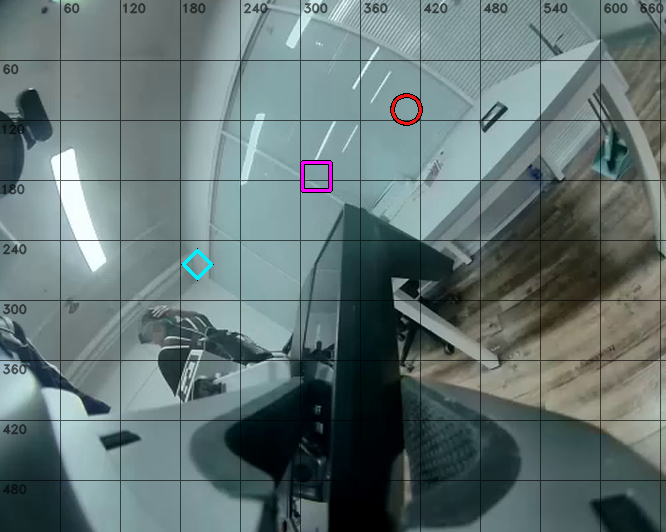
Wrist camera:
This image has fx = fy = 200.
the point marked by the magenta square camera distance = 1.53 m
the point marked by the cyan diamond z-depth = 2.83 m
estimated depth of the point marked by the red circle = 1.07 m
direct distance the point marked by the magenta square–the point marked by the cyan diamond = 2.42 m
